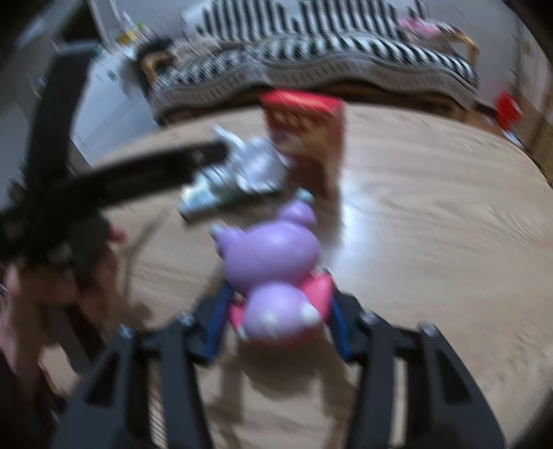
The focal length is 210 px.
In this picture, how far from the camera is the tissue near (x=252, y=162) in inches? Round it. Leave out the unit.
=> 6
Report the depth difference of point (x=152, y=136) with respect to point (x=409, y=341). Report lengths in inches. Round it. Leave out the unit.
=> 12
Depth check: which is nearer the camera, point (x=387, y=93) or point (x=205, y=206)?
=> point (x=205, y=206)
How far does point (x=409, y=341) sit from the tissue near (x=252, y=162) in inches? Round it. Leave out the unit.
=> 6
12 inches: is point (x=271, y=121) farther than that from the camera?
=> No.
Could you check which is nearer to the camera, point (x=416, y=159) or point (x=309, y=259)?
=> point (x=309, y=259)
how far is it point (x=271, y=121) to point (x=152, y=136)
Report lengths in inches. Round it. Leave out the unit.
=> 15
